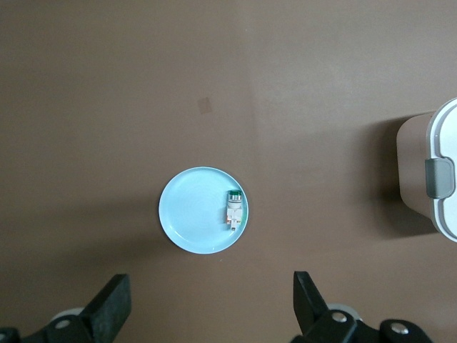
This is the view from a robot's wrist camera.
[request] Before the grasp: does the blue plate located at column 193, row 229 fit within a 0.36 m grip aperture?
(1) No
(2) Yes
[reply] 2
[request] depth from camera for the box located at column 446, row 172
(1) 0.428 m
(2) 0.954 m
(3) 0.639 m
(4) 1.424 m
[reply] 1
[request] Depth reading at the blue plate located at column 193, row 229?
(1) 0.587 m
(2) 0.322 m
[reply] 1
